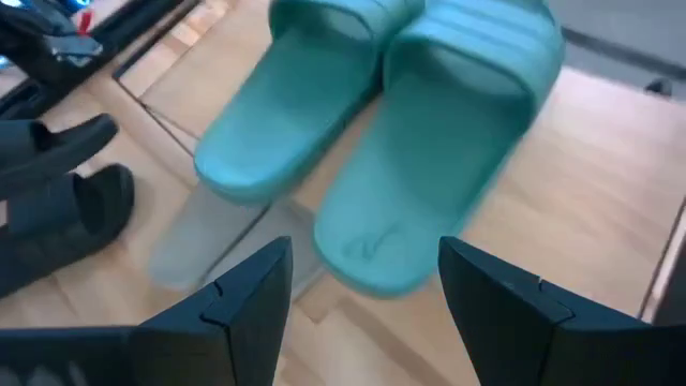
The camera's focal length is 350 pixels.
### Which sits nearest the claw tips: the teal slide @ [456, 76] or the black slide @ [68, 216]?
1) the teal slide
2) the black slide
1

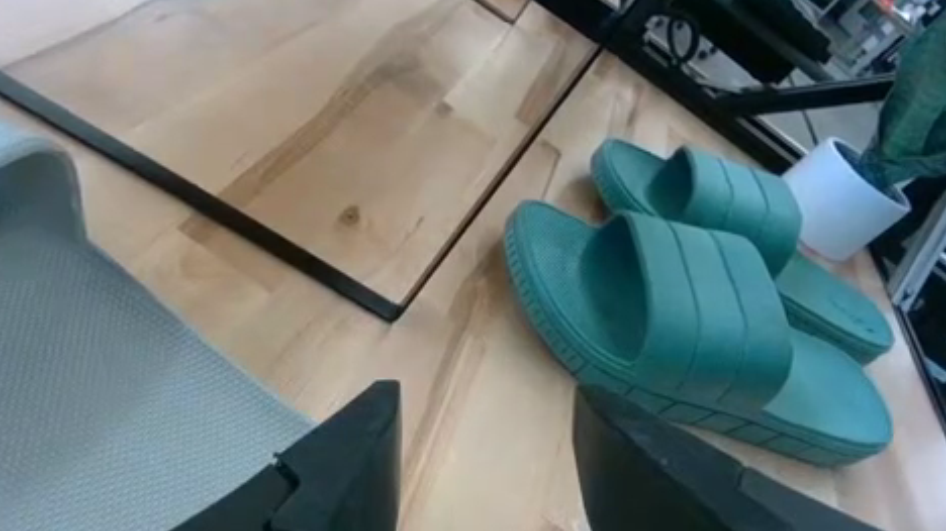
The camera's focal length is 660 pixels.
### Which sits nearest the claw tips: the teal slide @ [647, 289] or the grey slide @ [13, 408]?
1) the grey slide
2) the teal slide
1

